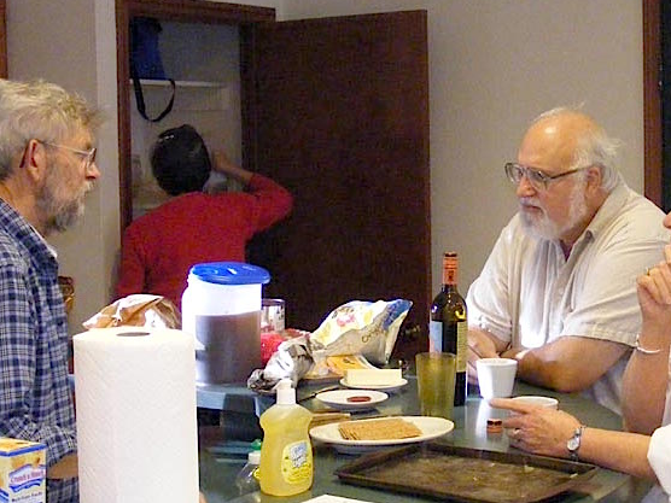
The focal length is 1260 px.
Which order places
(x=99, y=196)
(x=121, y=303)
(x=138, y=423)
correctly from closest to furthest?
(x=138, y=423), (x=121, y=303), (x=99, y=196)

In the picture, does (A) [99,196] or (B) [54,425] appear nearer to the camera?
(B) [54,425]

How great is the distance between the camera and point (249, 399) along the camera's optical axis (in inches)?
97.2

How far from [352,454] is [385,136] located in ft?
9.19

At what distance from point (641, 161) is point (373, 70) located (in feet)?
3.63

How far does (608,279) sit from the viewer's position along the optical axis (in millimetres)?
2975

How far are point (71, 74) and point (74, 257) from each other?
2.17 ft

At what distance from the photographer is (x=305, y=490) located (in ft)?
6.68

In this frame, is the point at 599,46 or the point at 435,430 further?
the point at 599,46

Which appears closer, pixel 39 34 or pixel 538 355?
pixel 538 355

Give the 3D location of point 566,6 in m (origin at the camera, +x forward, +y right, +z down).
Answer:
(4.67, 0.86, -0.91)

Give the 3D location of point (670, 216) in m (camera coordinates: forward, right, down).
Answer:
(2.38, 0.64, -0.07)

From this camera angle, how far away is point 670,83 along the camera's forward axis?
4.48m

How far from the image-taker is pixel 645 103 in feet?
14.7

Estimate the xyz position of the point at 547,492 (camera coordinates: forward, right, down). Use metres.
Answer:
(1.98, 0.34, 0.38)

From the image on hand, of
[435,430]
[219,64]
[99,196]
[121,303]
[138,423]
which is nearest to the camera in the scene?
[138,423]

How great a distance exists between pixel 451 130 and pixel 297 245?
804 millimetres

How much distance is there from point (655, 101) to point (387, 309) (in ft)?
6.74

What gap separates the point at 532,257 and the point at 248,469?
1.35m

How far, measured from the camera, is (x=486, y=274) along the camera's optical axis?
3.40 meters

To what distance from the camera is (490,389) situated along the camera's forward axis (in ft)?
8.70

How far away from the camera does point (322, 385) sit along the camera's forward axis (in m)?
2.74

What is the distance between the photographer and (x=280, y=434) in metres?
1.99
